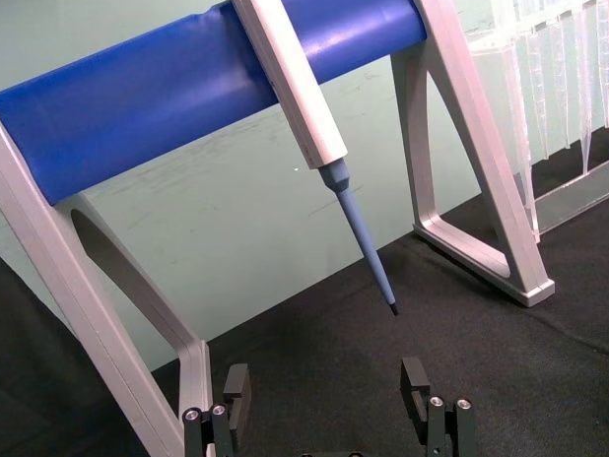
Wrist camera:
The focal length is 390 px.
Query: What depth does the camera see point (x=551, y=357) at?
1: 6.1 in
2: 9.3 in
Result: 2
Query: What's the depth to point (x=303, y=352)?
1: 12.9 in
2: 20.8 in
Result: 1
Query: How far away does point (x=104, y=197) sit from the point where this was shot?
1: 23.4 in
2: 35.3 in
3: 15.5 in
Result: 1
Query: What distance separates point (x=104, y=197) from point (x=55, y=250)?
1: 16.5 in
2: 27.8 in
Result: 1
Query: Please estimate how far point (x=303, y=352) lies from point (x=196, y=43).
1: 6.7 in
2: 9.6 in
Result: 2
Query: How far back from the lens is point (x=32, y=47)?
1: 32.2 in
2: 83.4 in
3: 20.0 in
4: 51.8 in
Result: 3
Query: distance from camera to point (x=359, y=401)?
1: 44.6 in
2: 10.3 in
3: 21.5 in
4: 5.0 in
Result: 2
